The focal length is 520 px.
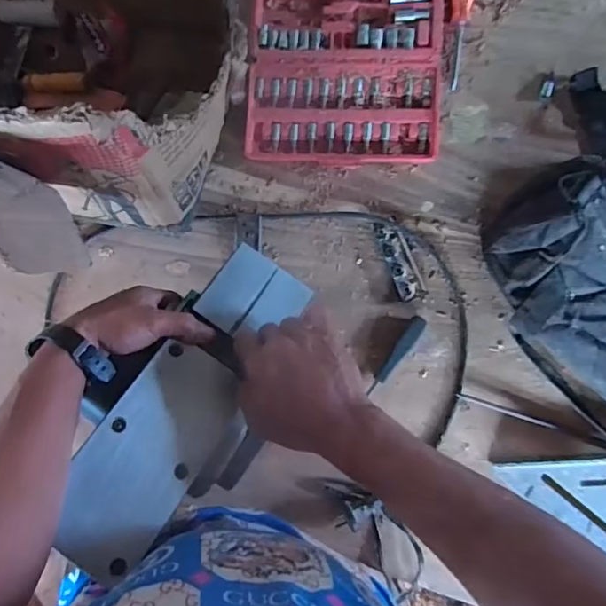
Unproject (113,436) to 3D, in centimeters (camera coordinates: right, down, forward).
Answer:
(-17.2, 11.8, 43.8)

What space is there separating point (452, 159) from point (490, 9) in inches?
7.96

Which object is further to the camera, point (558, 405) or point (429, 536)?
point (558, 405)

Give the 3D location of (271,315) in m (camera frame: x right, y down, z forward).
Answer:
(-0.041, 0.013, 0.557)

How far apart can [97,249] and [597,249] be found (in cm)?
59.5

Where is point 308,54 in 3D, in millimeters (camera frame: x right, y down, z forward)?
(-2, -317, 668)

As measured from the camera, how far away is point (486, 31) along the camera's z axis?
704 mm

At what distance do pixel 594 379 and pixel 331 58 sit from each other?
49.0 centimetres

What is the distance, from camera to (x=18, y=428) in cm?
37.3

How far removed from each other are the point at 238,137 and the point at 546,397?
489 millimetres

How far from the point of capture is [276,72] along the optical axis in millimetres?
670

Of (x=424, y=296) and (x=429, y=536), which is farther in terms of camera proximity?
(x=424, y=296)

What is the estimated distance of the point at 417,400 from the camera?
2.172ft

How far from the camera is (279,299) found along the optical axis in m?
0.569

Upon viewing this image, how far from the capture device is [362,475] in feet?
1.367

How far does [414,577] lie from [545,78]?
623mm

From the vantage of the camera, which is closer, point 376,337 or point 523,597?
point 523,597

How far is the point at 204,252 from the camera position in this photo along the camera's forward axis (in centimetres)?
66.8

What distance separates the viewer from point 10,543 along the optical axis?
329 mm

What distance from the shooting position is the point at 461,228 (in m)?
0.683

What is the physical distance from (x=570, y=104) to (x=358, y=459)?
53.8cm
